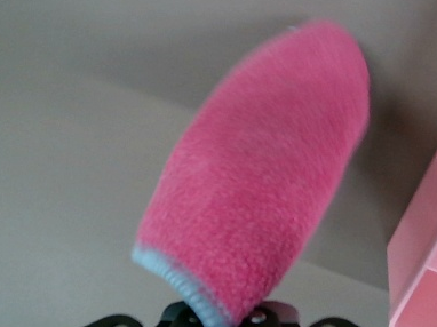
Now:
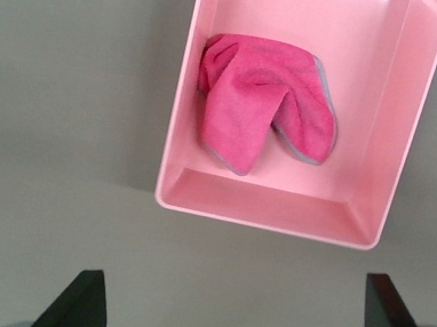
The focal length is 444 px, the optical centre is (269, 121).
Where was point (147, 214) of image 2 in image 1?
[329, 296]
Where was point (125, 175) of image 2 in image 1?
[313, 250]
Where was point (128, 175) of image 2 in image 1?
[317, 251]
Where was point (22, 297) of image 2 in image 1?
out of view
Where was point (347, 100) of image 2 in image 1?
out of view
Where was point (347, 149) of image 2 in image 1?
out of view
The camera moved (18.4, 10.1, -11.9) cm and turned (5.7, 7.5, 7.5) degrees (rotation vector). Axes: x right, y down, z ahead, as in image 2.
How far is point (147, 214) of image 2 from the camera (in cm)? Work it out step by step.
In image 1: (329, 296)
Lens distortion: small
Corrected for the turn = (329, 296) rotated by (-5.7, -7.5, -7.5) degrees = (298, 341)
Disparity in x = 298 − 147 = 151 px
Pixels from centre = 298 − 269 = 29 px
Depth = (focal length × move right − pixels from centre × move ahead) ÷ disparity = (444 × 18.4 − 29 × (-11.9)) ÷ 151 = (8169.6 − (-345.1)) ÷ 151 = 8514.7 ÷ 151 = 56.4 cm
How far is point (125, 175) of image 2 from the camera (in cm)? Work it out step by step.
In image 1: (313, 250)
Lens distortion: small
Corrected for the turn = (313, 250) rotated by (-5.7, -7.5, -7.5) degrees = (275, 295)
Disparity in x = 275 − 125 = 150 px
Pixels from centre = 275 − 269 = 6 px
Depth = (focal length × move right − pixels from centre × move ahead) ÷ disparity = (444 × 18.4 − 6 × (-11.9)) ÷ 150 = (8169.6 − (-71.4)) ÷ 150 = 8241 ÷ 150 = 54.9 cm
